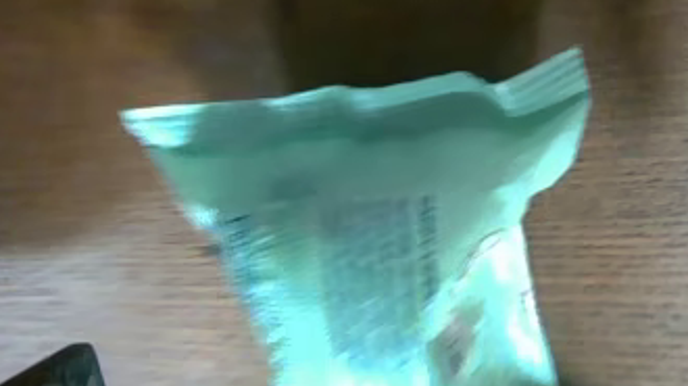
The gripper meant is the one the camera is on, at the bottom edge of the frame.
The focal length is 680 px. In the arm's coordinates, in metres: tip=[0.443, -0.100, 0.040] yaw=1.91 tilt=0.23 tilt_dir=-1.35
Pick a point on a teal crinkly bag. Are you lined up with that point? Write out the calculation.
Teal crinkly bag: at (359, 188)
Where the gripper would land: (453, 348)
Offset right in the image: about -0.016 m
Offset up in the image: about 0.020 m
Image right, in the arm's axes = (cos(yaw), sin(yaw)) = (cos(1.91), sin(1.91)) = (-0.333, 0.943)
Image up, in the arm's axes = (-sin(yaw), cos(yaw)) = (-0.943, -0.333)
Move = offset right * image right + offset up * image up = -0.016 * (-0.333, 0.943) + 0.020 * (-0.943, -0.333) = (-0.014, -0.022) m
New position = tip + move = (0.443, -0.100) + (-0.014, -0.022) = (0.429, -0.122) m
Length of the move = sqrt((-0.014)^2 + (-0.022)^2) = 0.026 m
Lined up (within 0.02 m)? 0.026 >= 0.02, so no
